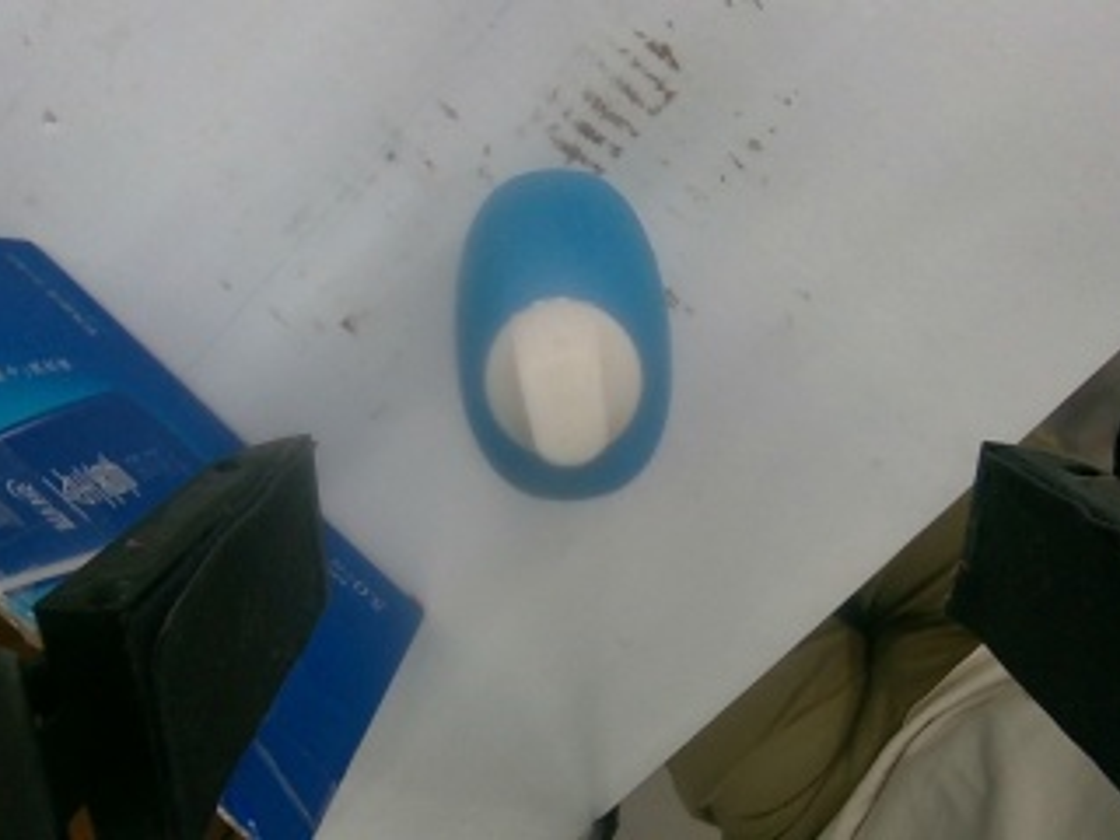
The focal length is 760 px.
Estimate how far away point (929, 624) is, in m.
0.52
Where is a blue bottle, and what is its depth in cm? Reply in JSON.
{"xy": [561, 302], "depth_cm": 15.9}
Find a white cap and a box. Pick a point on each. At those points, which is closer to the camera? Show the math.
White cap: pixel (561, 362), depth ≈ 15.1 cm
Box: pixel (15, 432), depth ≈ 23.8 cm
Comparison: 15.1 < 23.8
Closer to the camera: white cap
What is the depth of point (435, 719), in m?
0.38
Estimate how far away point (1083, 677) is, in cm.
7.7
